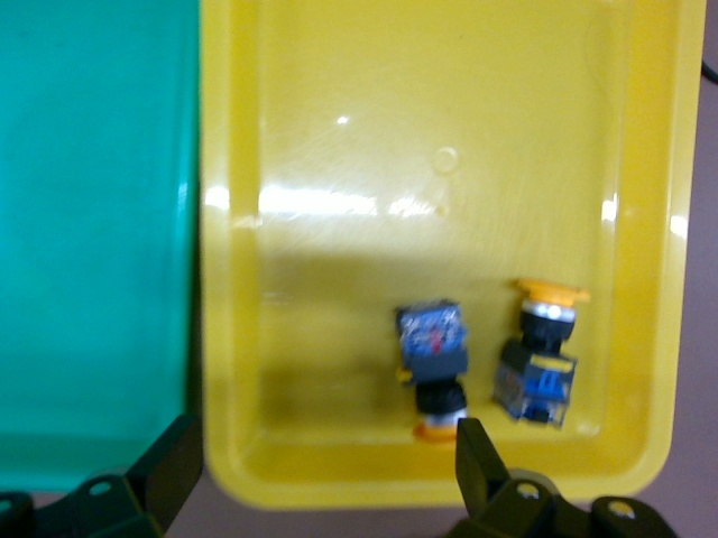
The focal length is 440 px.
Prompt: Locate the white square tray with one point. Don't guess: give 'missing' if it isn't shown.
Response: missing

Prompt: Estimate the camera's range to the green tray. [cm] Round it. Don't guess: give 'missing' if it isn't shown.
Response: 25

